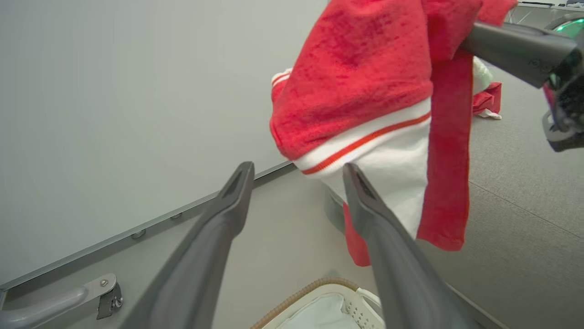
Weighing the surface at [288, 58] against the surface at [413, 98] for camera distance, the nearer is the surface at [413, 98].
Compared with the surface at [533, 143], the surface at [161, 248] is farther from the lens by 8.2 inches.
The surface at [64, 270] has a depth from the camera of 21.7 inches.
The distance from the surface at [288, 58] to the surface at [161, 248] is 25.8 inches.
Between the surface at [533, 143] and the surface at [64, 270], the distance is 44.8 inches.
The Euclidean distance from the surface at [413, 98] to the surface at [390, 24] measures 1.5 inches.
